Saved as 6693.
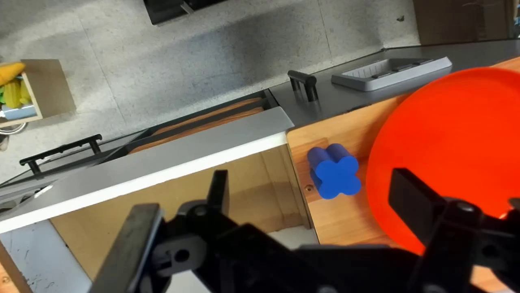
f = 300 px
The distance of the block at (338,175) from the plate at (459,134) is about 0.140 m.
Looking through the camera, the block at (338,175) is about 0.262 m away.
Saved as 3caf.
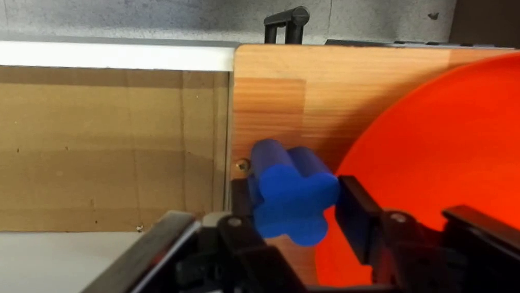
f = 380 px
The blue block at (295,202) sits 0.166 m from the camera.
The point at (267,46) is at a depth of 0.193 m.
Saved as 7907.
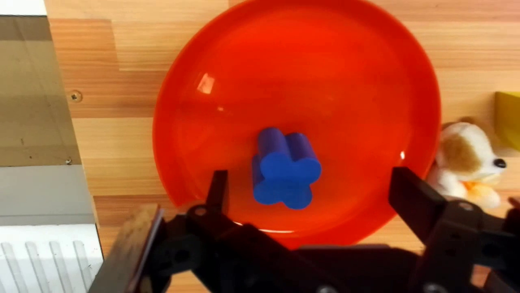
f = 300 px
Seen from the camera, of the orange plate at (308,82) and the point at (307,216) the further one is the point at (307,216).
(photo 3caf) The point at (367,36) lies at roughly 0.807 m from the camera.
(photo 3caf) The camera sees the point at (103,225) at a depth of 0.322 m.
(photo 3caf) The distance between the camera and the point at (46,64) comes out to 0.212 m.
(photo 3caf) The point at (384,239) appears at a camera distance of 0.120 m.
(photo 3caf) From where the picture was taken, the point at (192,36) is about 0.778 m away.
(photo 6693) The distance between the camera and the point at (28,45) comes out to 0.836 m.
